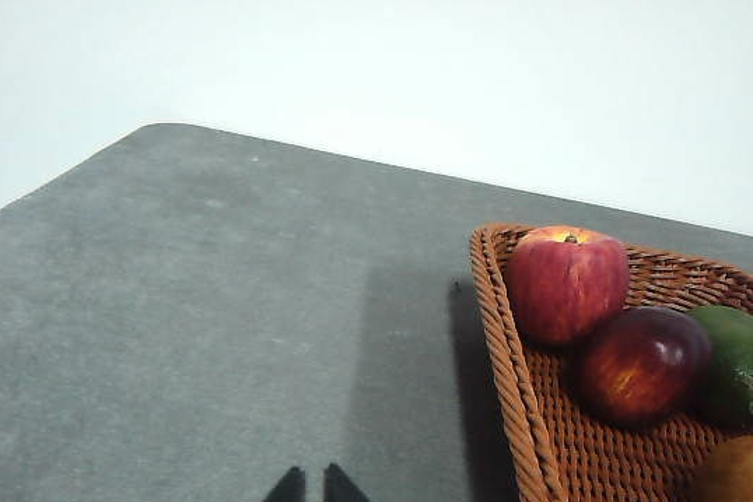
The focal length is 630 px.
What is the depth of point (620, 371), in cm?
31.9
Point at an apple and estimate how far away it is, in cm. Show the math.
Pixel: (567, 271)
Edge pixels: (567, 227), (567, 343)
Size in pixels = 343 − 227 = 116 px
Physical size ≈ 7.0 cm
Distance = focal length × physical size ÷ size in pixels = 630 × 7.0 ÷ 116 = 38.0 cm
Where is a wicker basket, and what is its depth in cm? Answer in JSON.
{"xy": [602, 488], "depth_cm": 30.0}
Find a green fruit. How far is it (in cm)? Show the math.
Pixel: (722, 400)
Edge pixels: (720, 306), (720, 425)
Size in pixels = 425 − 306 = 119 px
Physical size ≈ 6.8 cm
Distance = focal length × physical size ÷ size in pixels = 630 × 6.8 ÷ 119 = 36.0 cm
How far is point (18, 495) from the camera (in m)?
0.255
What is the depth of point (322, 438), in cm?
31.3
